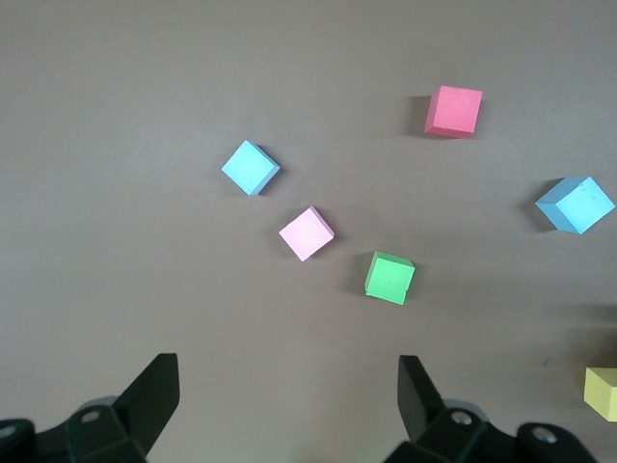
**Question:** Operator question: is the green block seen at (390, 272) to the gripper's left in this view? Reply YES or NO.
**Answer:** NO

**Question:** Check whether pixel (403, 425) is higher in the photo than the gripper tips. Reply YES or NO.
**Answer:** NO.

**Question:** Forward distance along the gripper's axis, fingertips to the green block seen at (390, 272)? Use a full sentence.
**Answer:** In the gripper's forward direction, the gap from the tips to the green block seen at (390, 272) measures 41.0 cm.

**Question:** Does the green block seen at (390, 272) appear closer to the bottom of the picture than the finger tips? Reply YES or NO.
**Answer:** NO.

